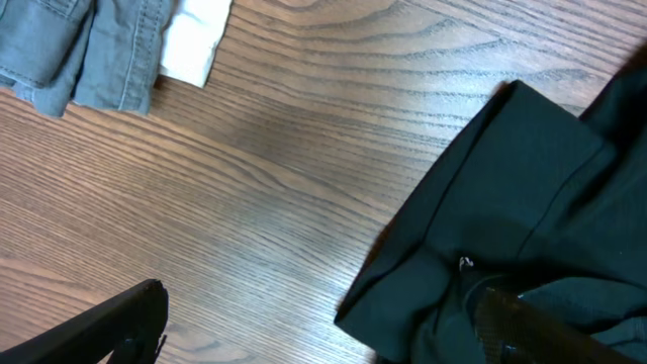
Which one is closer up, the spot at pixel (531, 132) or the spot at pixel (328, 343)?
The spot at pixel (531, 132).
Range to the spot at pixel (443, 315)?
Approx. 21 cm.
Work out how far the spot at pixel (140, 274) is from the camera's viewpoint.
Approx. 26 cm.
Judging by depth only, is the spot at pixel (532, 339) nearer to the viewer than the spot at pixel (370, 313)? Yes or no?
Yes.
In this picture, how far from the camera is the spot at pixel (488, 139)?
Approx. 20 cm.
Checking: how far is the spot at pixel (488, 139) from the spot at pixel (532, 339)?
Approx. 15 cm.
